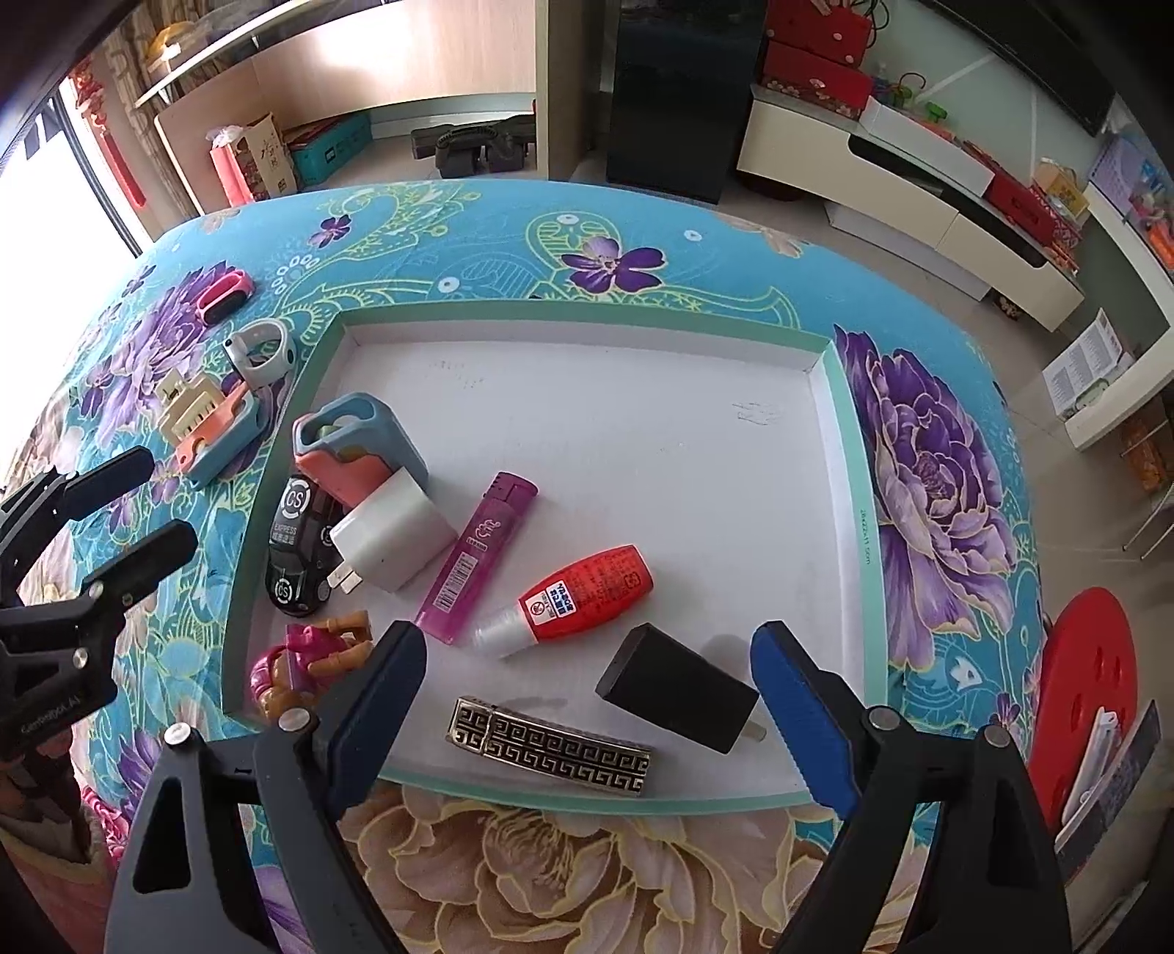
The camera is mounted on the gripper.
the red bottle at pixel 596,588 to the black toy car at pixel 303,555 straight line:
0.130m.
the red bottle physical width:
0.025m.
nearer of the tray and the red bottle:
The red bottle.
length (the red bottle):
0.077m.
